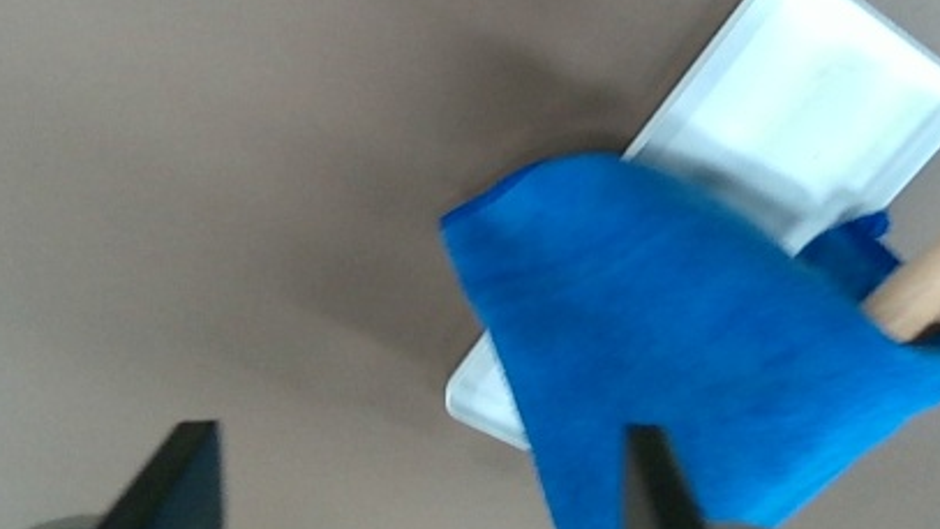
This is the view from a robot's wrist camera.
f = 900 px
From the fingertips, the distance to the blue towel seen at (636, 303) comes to 15.6 cm.
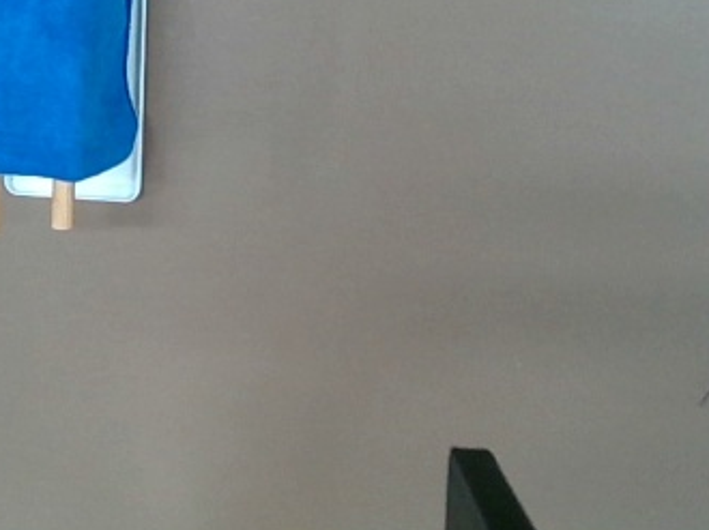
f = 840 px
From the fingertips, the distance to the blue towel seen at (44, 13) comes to 40.0 cm.
